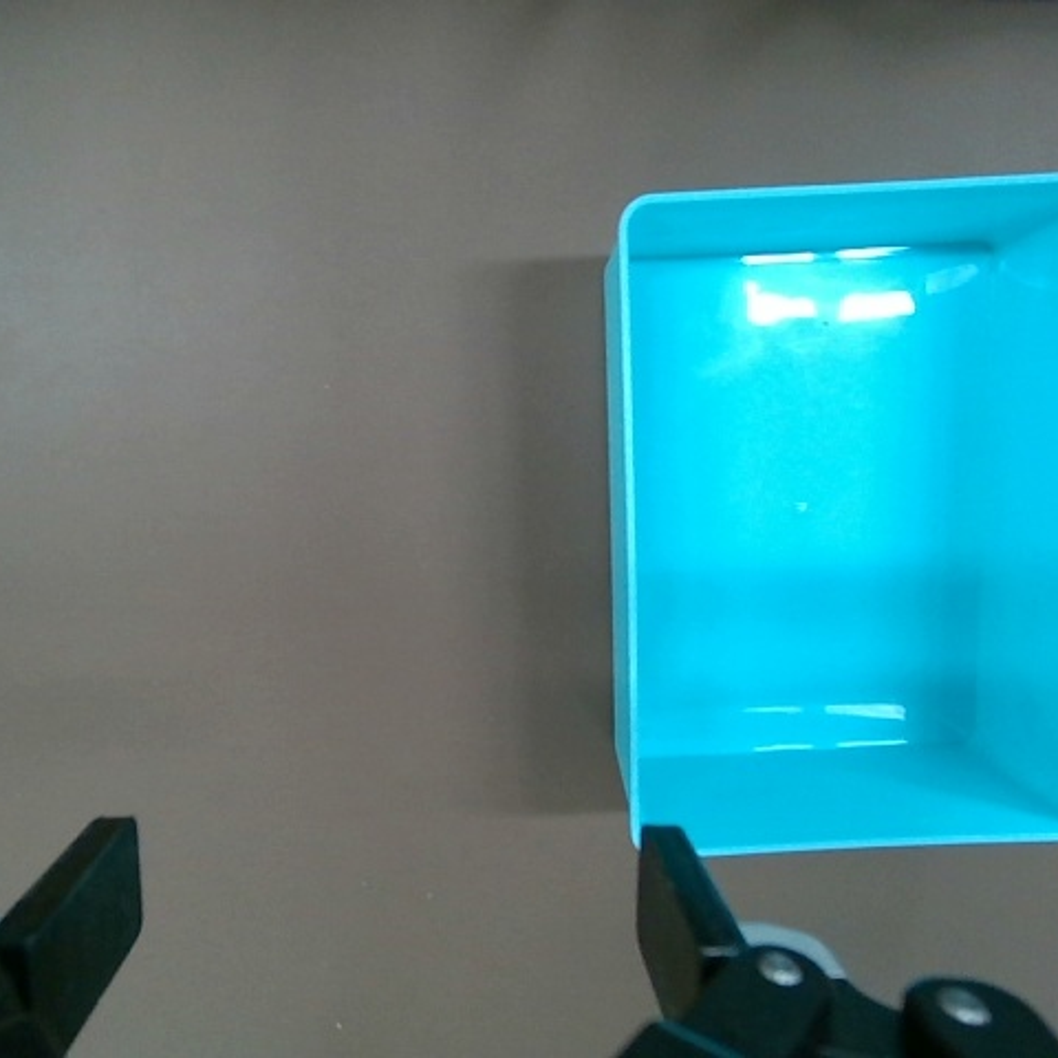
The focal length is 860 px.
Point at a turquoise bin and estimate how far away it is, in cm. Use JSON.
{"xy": [876, 384], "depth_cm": 48.9}
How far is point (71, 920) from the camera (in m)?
0.122
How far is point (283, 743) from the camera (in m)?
0.524
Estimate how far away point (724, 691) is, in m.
0.516
